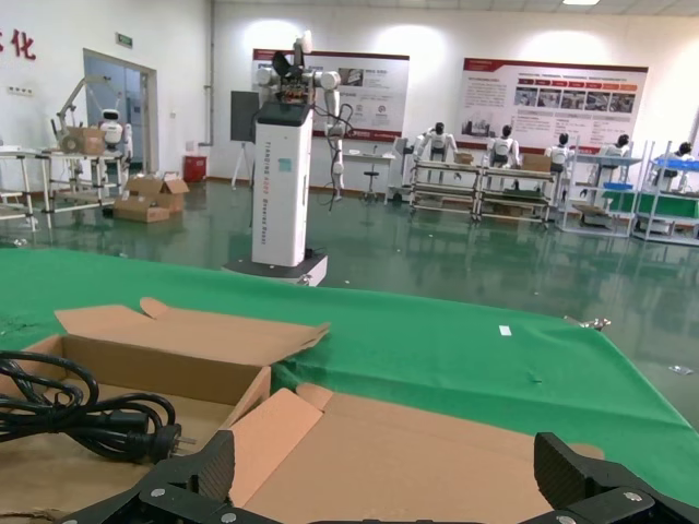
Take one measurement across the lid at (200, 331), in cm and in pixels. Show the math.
Actual size ~ 33.4 cm
Opposite edges: (57, 311), (308, 347)
Size in the image = sqrt((308 - 57)**2 + (347 - 311)**2) = 254 px
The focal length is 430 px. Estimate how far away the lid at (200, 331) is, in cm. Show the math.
Distance from the camera = focal length * actual size / size in the image = 430 * 33.4 / 254 = 56.5 cm
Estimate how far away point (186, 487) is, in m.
0.12
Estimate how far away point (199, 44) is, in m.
6.52
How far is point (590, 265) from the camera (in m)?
4.19
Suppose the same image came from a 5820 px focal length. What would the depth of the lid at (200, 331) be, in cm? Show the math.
Distance from the camera = focal length * actual size / size in the image = 5820 * 33.4 / 254 = 765.3 cm
